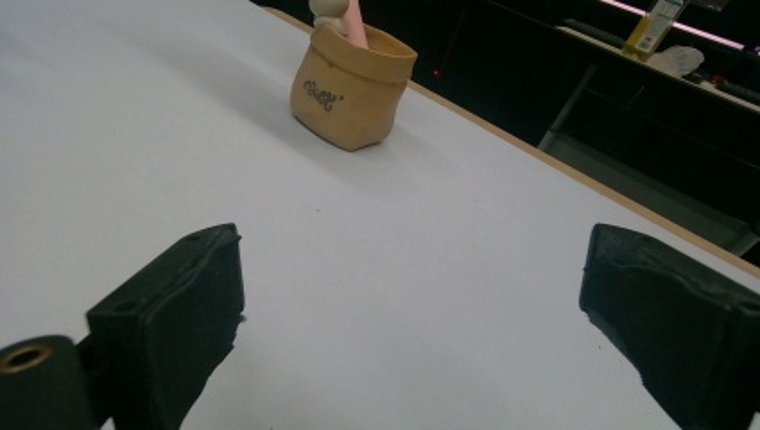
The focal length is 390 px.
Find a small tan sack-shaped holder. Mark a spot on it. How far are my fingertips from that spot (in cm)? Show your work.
Where the fingertips would meet: at (410, 237), depth ~ 11.2 cm
Small tan sack-shaped holder: at (352, 77), depth ~ 26.8 cm
Ahead = object depth - fingertip depth = 26.8 - 11.2 = 15.6 cm
Right of the fingertips ~ -2.7 cm
Down from the fingertips ~ -10.1 cm
Distance = sqrt(ahead**2 + right**2 + down**2) = sqrt(15.6**2 + (-2.7)**2 + (-10.1)**2) = 18.8 cm
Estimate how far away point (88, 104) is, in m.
0.244
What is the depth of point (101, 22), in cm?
34.9
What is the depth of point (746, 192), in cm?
134.9
